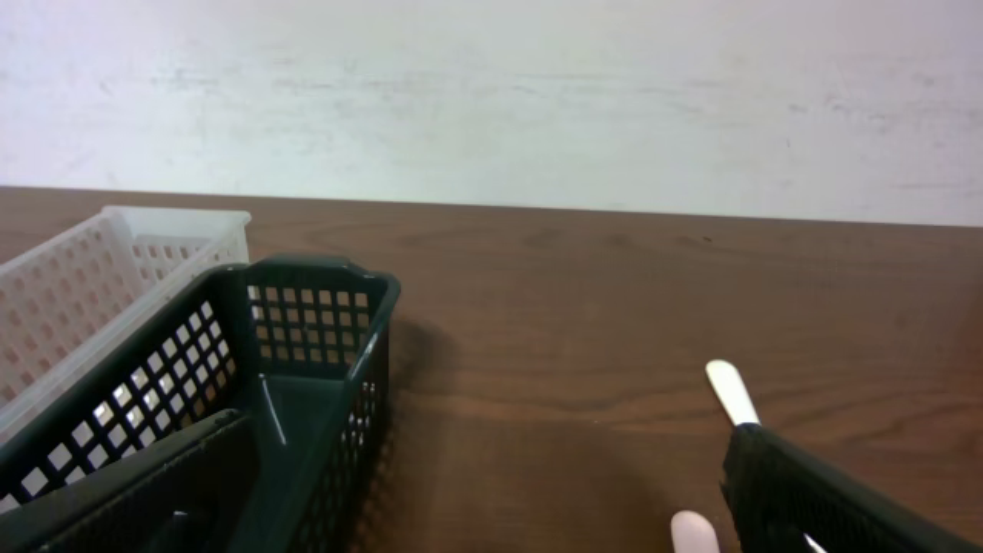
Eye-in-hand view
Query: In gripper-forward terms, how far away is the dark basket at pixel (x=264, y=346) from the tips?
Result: 0.218 m.
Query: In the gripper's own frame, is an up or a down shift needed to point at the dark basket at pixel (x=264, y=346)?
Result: Down.
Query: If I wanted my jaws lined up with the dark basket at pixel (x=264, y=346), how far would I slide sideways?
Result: 0.155 m left.
